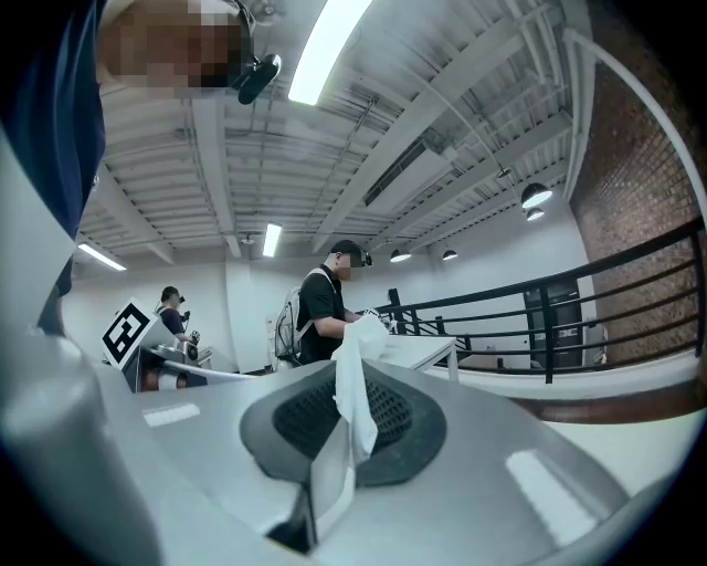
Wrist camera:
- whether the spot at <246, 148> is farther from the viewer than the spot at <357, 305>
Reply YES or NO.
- NO
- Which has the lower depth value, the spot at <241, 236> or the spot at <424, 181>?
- The spot at <424, 181>
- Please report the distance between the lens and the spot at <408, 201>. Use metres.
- Approx. 2.56 m
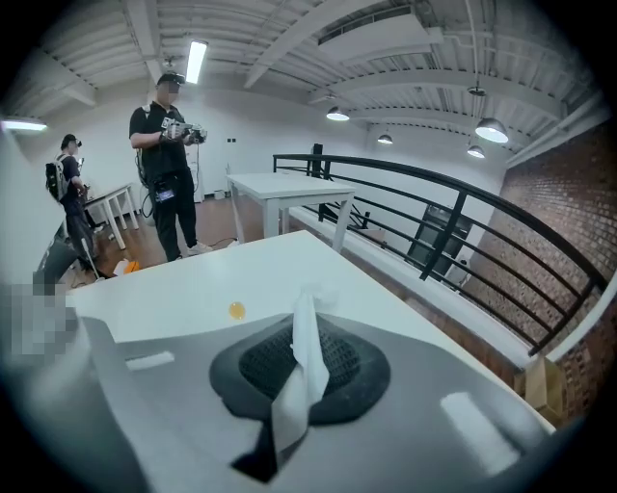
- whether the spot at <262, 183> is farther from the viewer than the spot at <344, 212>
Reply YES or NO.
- NO
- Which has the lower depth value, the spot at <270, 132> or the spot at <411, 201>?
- The spot at <270, 132>
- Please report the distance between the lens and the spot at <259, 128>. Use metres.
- Approx. 2.92 m
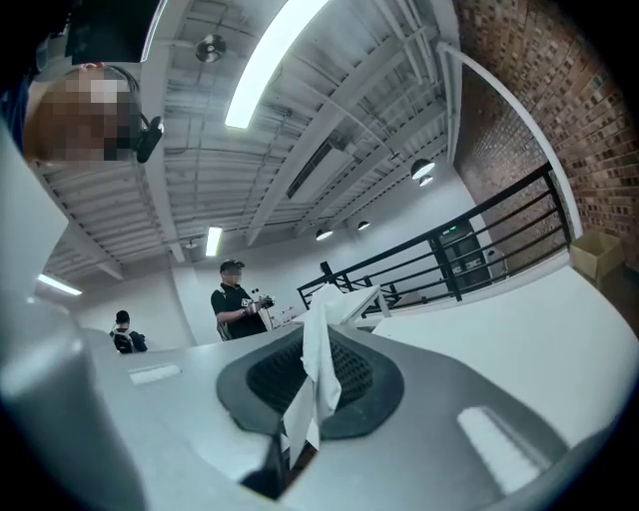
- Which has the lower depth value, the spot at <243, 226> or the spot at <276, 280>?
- The spot at <243, 226>
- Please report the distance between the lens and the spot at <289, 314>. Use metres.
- Approx. 3.96 m
